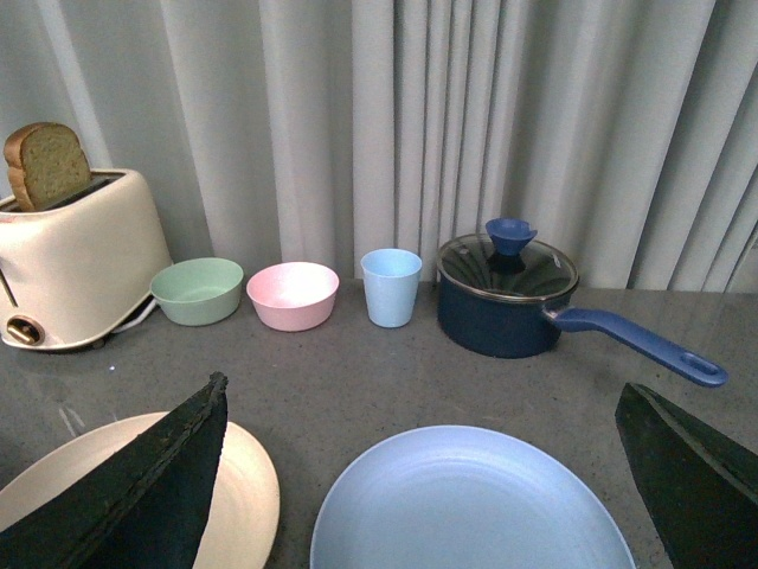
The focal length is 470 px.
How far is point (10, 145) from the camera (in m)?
0.507
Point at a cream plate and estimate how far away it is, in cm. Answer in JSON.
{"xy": [242, 486], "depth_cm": 37.5}
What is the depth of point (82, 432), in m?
0.447
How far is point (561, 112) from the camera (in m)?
0.579
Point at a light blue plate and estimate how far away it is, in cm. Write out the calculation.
Location: (474, 504)
Opposite edges: (326, 497), (596, 497)
Apparent size = 596 − 326 = 270 px
Real size ≈ 20.7 cm
Distance = focal length × real size ÷ apparent size = 470 × 20.7 ÷ 270 = 36.0 cm
